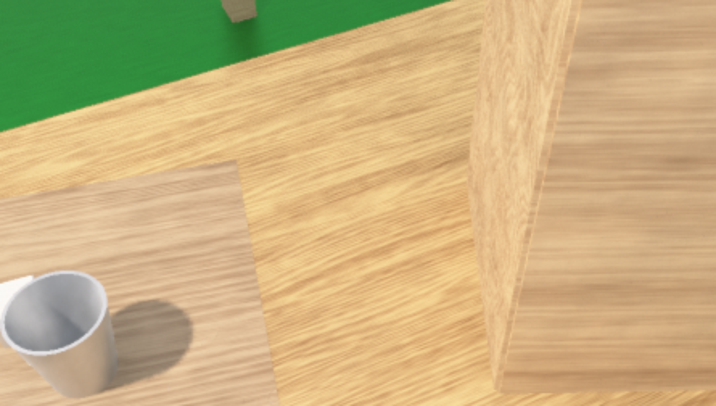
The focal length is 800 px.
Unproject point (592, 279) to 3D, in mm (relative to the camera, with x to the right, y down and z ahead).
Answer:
(150, 49, 506)

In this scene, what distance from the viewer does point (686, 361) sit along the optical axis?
57.6 cm

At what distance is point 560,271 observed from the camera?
0.50 m

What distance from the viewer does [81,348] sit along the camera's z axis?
0.56m

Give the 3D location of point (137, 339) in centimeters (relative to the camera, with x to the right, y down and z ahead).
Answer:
(-18.2, 11.2, 65.2)

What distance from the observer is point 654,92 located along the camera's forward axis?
1.310 feet

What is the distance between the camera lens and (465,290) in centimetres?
67.9

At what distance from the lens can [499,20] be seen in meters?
0.57

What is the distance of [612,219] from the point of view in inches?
18.35

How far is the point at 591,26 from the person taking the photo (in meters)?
0.37

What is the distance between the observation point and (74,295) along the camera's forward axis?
0.61 metres
